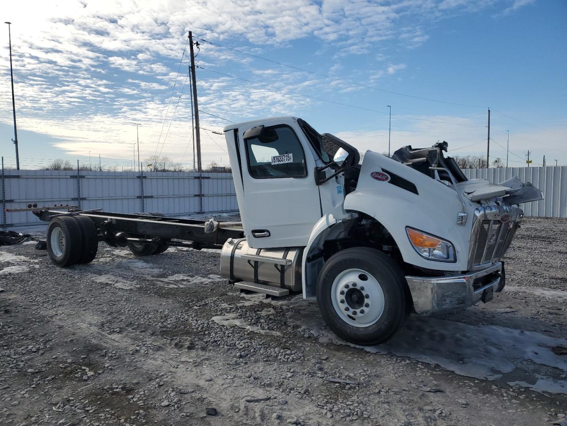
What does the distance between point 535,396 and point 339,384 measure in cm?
159

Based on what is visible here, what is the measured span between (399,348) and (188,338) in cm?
232

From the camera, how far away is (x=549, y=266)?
880 centimetres

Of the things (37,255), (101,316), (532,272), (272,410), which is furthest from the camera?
(37,255)

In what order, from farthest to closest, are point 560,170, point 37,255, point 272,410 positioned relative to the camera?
point 560,170 > point 37,255 > point 272,410

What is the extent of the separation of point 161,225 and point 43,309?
2.42 m

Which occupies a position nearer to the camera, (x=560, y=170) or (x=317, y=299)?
(x=317, y=299)

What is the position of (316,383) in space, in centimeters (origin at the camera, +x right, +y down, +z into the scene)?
(29, 149, 380)

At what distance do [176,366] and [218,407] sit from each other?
0.89 metres

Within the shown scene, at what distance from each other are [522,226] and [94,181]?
17.1 meters

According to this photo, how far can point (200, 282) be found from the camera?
7602 mm

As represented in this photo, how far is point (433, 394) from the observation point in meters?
3.61

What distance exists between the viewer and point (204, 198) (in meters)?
22.9

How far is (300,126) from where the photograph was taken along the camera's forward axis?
515 centimetres

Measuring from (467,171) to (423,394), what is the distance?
2004 centimetres

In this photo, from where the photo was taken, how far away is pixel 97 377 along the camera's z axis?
3930mm

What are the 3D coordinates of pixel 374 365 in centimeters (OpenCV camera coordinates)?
(87, 147, 417)

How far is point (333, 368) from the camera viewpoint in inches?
162

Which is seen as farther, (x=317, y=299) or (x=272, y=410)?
(x=317, y=299)

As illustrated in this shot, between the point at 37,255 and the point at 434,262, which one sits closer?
the point at 434,262

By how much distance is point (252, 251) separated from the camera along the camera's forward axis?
557 centimetres

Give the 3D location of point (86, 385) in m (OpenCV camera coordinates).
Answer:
(-1.71, 1.50, 3.77)

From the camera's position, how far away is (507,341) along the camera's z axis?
4.74 meters
